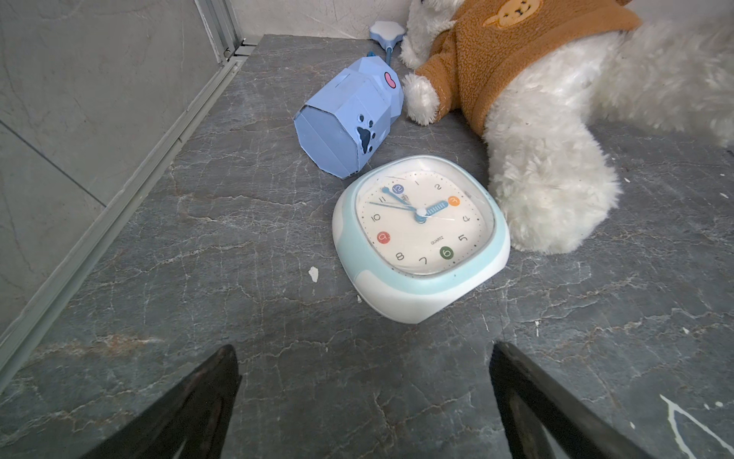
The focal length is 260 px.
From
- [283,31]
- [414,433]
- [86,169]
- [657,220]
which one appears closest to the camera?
[414,433]

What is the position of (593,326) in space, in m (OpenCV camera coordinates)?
(0.135, 0.061, 0.153)

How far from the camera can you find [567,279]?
169 millimetres

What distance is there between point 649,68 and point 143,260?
341mm

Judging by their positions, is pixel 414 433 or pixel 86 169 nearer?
pixel 414 433

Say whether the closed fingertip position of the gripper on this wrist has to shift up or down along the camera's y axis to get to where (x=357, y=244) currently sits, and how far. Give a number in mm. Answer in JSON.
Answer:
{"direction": "up", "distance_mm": 37}

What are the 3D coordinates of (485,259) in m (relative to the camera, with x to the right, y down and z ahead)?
(0.063, 0.021, 0.137)

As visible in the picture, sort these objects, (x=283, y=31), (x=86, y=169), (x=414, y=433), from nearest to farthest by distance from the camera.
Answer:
(x=414, y=433)
(x=86, y=169)
(x=283, y=31)

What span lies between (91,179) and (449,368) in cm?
33.6

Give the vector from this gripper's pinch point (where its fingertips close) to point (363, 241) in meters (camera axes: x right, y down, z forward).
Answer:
(-0.001, -0.039, 0.046)

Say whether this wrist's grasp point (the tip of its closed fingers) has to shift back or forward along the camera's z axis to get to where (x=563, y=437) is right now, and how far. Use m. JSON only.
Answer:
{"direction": "back", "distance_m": 0.031}

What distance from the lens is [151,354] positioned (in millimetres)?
144

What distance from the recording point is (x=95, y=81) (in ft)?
0.78

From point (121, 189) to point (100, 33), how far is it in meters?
0.14

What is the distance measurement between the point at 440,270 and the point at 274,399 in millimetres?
106

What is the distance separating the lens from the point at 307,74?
12.01 inches

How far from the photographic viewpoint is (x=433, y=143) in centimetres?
23.6

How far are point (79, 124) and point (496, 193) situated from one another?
34.8 cm

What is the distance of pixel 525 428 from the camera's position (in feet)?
0.26

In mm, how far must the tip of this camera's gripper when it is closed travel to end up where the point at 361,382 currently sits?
53

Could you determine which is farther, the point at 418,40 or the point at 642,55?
the point at 418,40

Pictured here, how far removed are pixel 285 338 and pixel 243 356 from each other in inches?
0.93

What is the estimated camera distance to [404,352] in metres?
0.14

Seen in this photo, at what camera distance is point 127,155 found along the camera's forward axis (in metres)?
0.27

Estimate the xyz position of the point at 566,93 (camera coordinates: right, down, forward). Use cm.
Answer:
(14.4, -8.3, 18.4)

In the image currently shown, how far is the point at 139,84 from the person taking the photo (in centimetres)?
27.6
